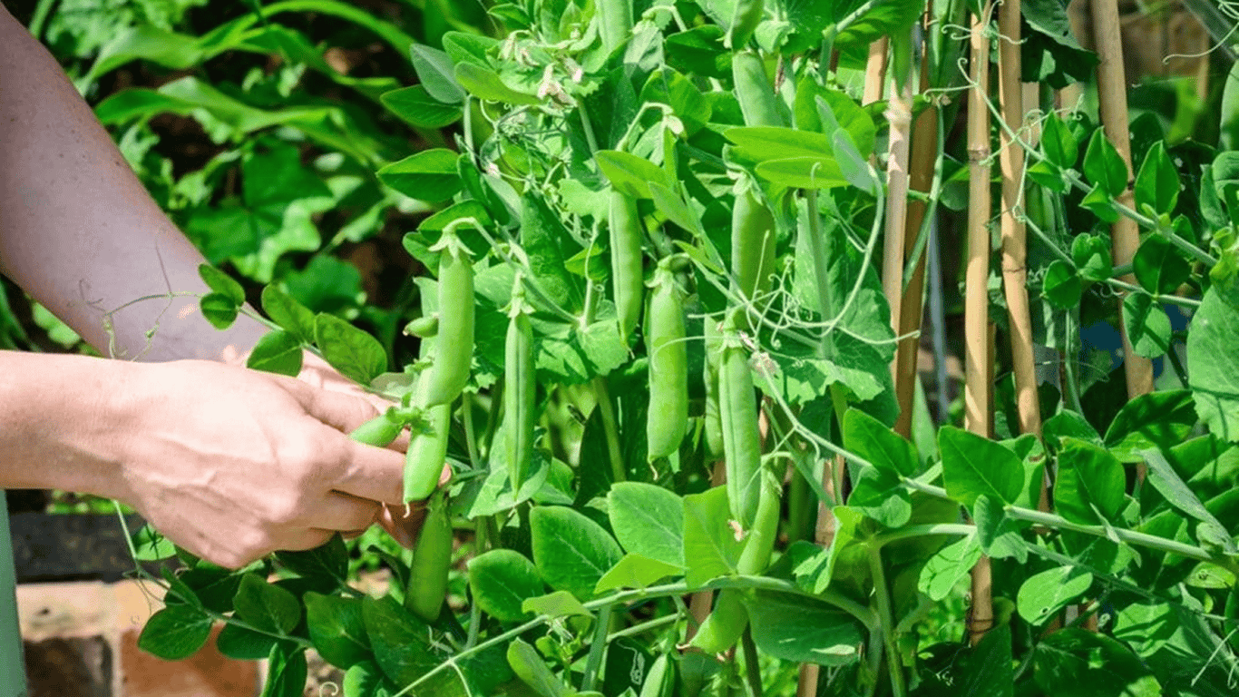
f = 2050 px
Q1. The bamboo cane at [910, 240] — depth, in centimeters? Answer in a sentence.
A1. In camera coordinates, the bamboo cane at [910, 240] has a depth of 92.2 centimeters.

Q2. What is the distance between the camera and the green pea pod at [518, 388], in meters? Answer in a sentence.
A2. The range from the camera to the green pea pod at [518, 388] is 0.864 meters.

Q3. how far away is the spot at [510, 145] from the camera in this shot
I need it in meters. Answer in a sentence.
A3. The spot at [510, 145] has a depth from the camera of 0.931 meters.

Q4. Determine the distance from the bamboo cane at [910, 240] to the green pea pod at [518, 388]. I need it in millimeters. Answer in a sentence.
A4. Between the bamboo cane at [910, 240] and the green pea pod at [518, 388], the distance is 194 millimeters.

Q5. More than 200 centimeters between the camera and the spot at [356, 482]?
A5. No.

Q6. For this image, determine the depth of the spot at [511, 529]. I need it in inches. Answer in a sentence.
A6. The camera is separated from the spot at [511, 529] by 37.5 inches.

